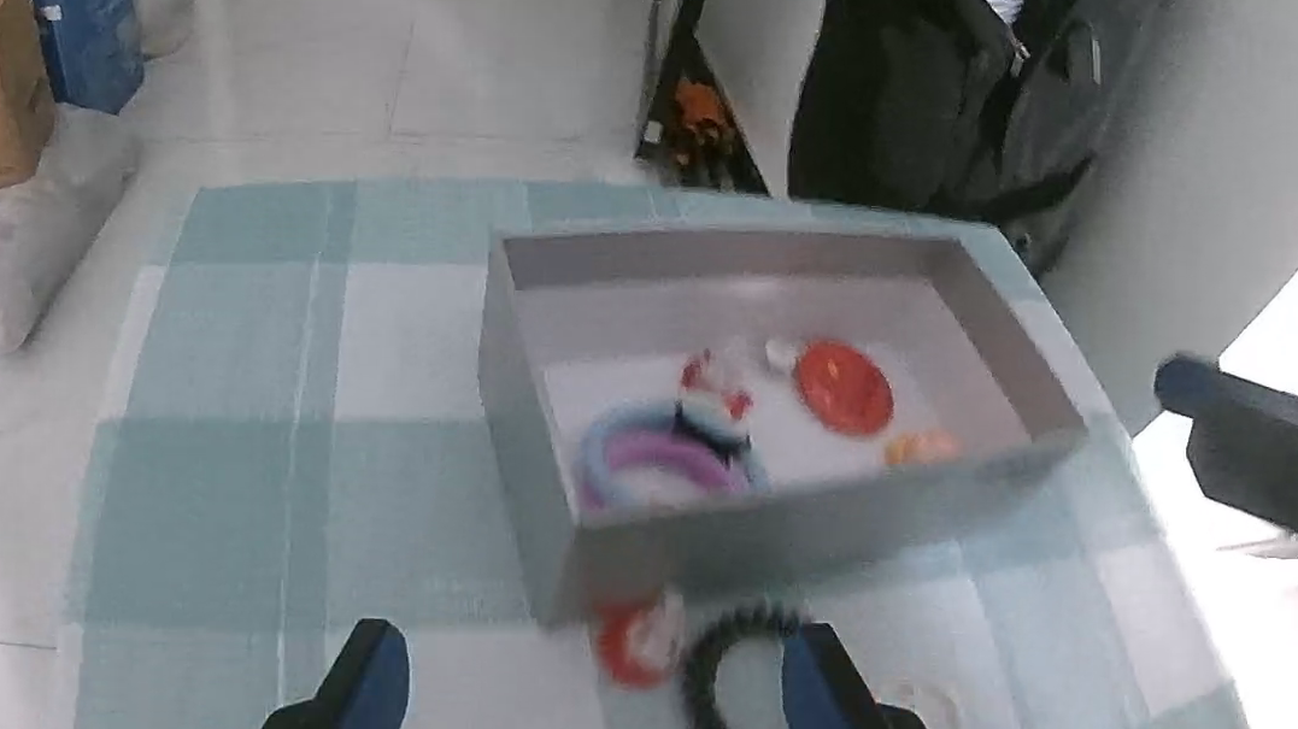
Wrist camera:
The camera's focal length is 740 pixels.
The estimated width of the red disc near [843, 386] is 0.045 m.
Measured from the camera, the farther of the desk near [207, 407] and the dark jacket near [1003, 22] is the dark jacket.
The small red-and-white trinket near [718, 382] and the red-and-white clip near [635, 642] are 0.109 m apart.
Of the two, the red-and-white clip near [635, 642] and the red disc near [843, 386], the one nearest the camera is the red-and-white clip.
